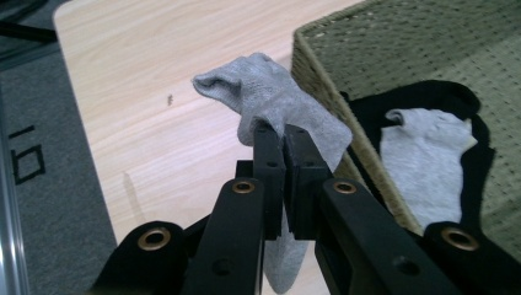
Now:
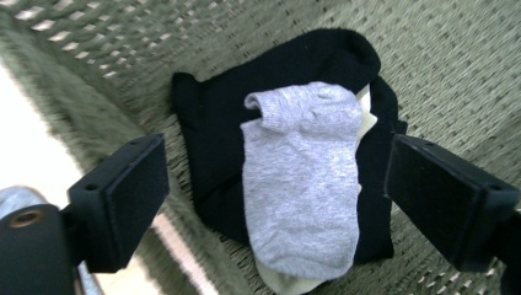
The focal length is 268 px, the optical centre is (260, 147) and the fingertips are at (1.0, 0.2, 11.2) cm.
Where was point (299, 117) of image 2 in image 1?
[426, 128]
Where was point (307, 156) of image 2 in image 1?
[428, 154]
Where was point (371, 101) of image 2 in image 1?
[472, 130]
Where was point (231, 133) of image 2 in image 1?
[373, 133]
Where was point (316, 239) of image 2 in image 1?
[428, 211]
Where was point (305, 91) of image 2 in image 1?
[431, 113]
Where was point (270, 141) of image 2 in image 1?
[401, 142]
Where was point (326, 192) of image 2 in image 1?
[438, 180]
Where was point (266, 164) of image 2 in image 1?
[398, 154]
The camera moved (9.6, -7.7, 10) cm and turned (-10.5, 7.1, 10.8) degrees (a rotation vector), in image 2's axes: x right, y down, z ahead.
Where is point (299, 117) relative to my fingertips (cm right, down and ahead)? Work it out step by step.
In image 1: (426, 128)
Lens distortion: small
Corrected for the turn = (426, 128) rotated by (10.5, -7.1, -10.8) degrees = (378, 53)
Disparity in x = 378 - 299 = 79 px
Pixels from centre = 378 - 260 = 118 px
Depth = (focal length * move right - pixels from centre * move ahead) / disparity = (268 * 9.6 - 118 * 10) / 79 = (2572.8 - 1180) / 79 = 1392.8 / 79 = 17.6 cm
Right of the camera = (x - centre x) * depth / focal length = (299 - 260) * 17.6 / 268 = 2.6 cm
Down from the camera = (y - centre y) * depth / focal length = (117 - 147) * 17.6 / 268 = -2.0 cm
Offset = (right, down, depth) - fingertips = (2.6, -2.0, 17.6) - (1.0, 0.2, 11.2) = (1.6, -2.2, 6.4) cm
Between the fingers? no
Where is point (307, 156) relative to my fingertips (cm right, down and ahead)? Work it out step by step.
In image 1: (428, 154)
Lens distortion: small
Corrected for the turn = (428, 154) rotated by (10.5, -7.1, -10.8) degrees = (382, 79)
Disparity in y = 79 - 156 = -77 px
Pixels from centre = 79 - 147 = -68 px
Depth = (focal length * move down - pixels from centre * move ahead) / disparity = (268 * (-7.7) - (-68) * 10) / (-77) = (-2063.6 - (-680)) / (-77) = -1383.6 / (-77) = 18.0 cm
Right of the camera = (x - centre x) * depth / focal length = (307 - 260) * 18.0 / 268 = 3.2 cm
Down from the camera = (y - centre y) * depth / focal length = (156 - 147) * 18.0 / 268 = 0.6 cm
Offset = (right, down, depth) - fingertips = (3.2, 0.6, 18.0) - (1.0, 0.2, 11.2) = (2.2, 0.4, 6.8) cm
Between the fingers? no
